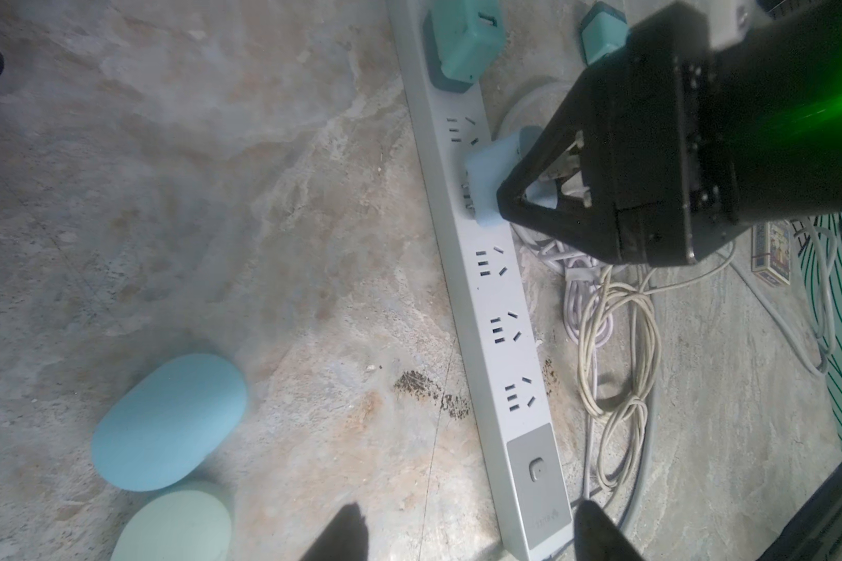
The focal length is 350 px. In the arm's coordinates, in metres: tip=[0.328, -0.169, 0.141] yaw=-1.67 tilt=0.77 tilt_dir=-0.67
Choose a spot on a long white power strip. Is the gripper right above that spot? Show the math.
Long white power strip: at (504, 373)
Spot straight below the gripper: (366, 439)
Error right in the image ≈ 0.080 m
Error up in the image ≈ 0.036 m
Image right, in the arm's axes = (cos(yaw), sin(yaw)) = (cos(-1.67), sin(-1.67)) = (-0.099, -0.995)
Image up, in the arm's axes = (-sin(yaw), cos(yaw)) = (0.995, -0.099)
Move = error right · image right + error up · image up = 0.080 · (-0.099, -0.995) + 0.036 · (0.995, -0.099) = (0.028, -0.083) m
New position = tip + move = (0.328, -0.169) + (0.028, -0.083) = (0.356, -0.252) m
Length of the move = √(0.028² + (-0.083)²) = 0.088 m
Lined up (within 0.02 m)? 0.088 ≥ 0.02, so no
